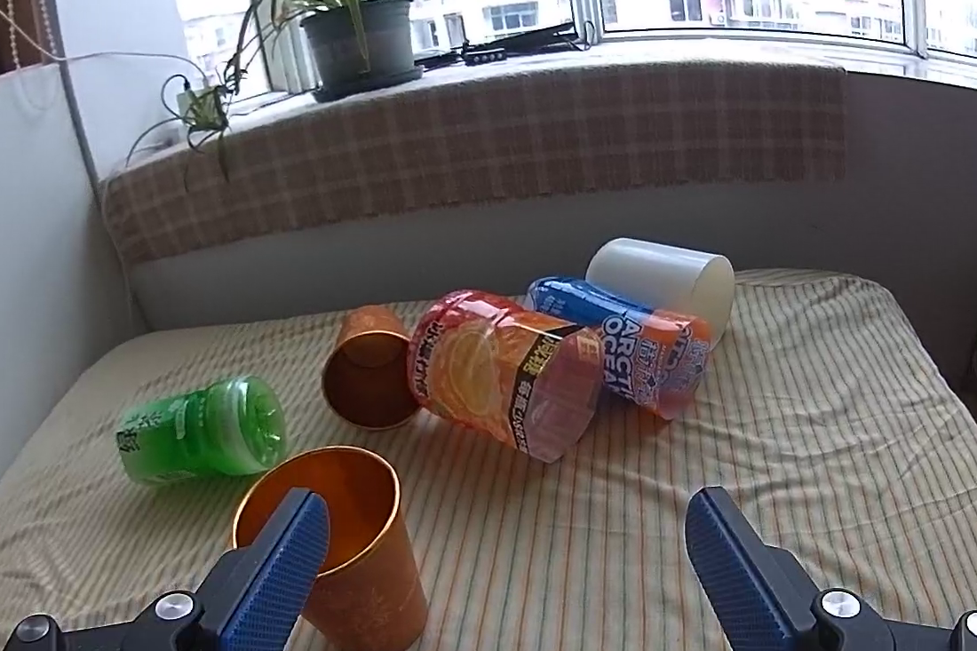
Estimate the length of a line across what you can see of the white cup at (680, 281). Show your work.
True size ~ 10.4 cm
Endpoints: (606, 243), (731, 307)
Apparent size = sqrt((731 - 606)**2 + (307 - 243)**2) = 140 px
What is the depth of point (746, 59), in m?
0.462
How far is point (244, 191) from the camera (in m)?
0.576
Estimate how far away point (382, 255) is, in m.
0.602
